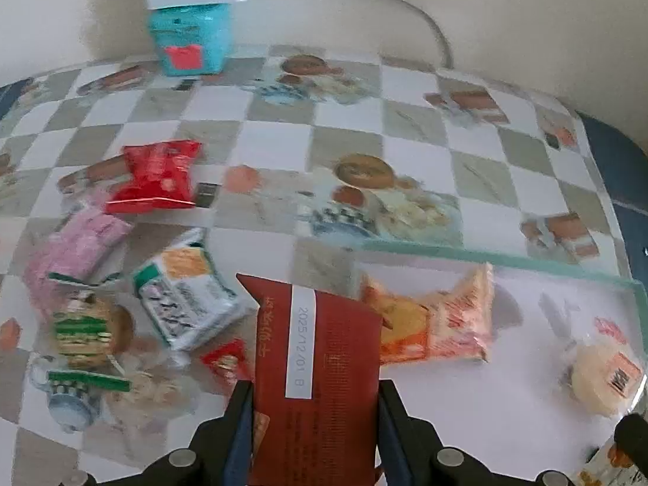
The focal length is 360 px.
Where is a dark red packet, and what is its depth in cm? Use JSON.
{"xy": [316, 381], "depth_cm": 10.9}
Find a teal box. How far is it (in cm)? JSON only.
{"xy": [189, 35], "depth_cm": 28.3}
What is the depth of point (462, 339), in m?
0.206
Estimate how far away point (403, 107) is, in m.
0.329
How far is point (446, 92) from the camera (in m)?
0.343
